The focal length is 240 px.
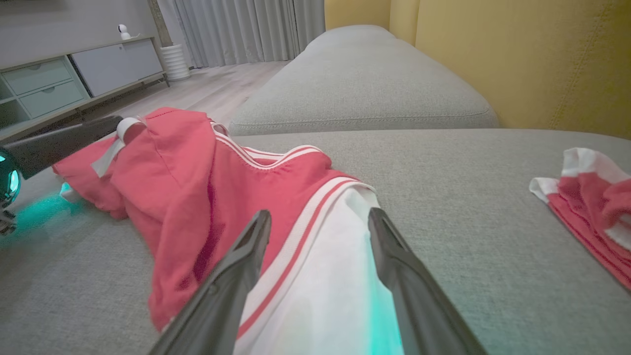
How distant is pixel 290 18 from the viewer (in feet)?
9.718

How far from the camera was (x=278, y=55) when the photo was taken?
10.620 ft

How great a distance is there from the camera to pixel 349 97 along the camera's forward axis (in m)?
0.483

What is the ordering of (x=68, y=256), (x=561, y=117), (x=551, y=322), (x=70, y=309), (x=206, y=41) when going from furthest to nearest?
(x=206, y=41)
(x=561, y=117)
(x=68, y=256)
(x=70, y=309)
(x=551, y=322)

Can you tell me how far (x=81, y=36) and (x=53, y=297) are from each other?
3.045 m

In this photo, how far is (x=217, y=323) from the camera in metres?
0.063

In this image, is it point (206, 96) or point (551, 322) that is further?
point (206, 96)

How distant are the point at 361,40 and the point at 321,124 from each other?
86.8cm

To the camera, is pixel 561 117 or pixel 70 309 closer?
pixel 70 309

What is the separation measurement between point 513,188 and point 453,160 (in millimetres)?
54

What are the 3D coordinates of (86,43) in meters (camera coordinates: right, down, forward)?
(-2.043, -1.373, 2.040)

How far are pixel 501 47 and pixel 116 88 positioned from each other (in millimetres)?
2643

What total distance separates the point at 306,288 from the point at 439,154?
0.192 metres

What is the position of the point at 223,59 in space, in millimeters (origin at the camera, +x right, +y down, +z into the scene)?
(-1291, -1930, 3360)

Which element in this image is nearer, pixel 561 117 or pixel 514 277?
pixel 514 277

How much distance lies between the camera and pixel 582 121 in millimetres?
360

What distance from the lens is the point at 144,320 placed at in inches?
4.81

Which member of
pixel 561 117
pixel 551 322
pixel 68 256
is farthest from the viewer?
pixel 561 117

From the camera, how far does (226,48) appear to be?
3.272m

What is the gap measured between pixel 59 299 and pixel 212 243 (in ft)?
0.309

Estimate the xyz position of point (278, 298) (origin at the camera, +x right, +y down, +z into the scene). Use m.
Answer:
(-0.018, 0.049, 0.118)

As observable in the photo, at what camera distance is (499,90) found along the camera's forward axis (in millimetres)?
491

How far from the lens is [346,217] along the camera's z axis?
0.462 ft
